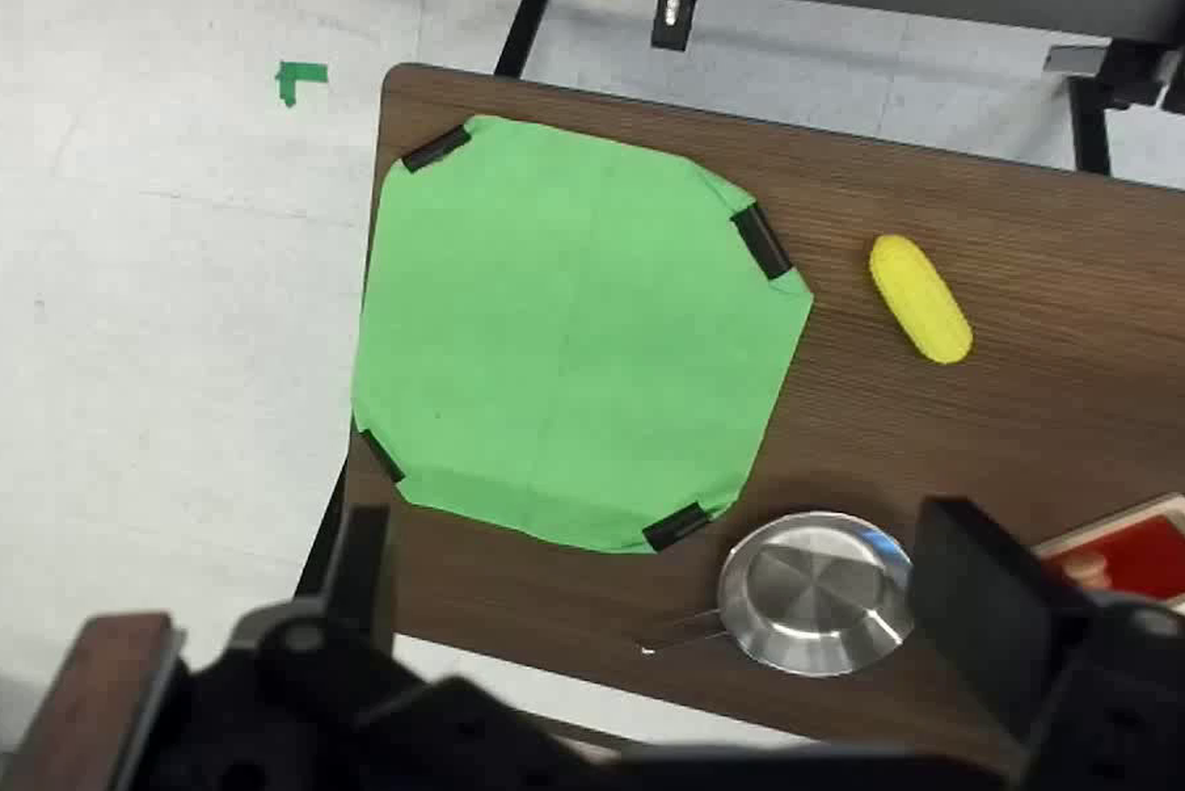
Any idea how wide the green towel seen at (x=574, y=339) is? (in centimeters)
About 29.5 centimeters.
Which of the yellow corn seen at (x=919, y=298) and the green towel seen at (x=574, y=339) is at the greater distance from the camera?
The green towel.
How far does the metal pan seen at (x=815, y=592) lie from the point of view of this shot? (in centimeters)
About 68.4 centimeters.
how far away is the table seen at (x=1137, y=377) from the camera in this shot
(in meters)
About 0.592 meters.
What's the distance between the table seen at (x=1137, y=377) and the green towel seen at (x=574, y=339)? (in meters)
About 0.349 meters.
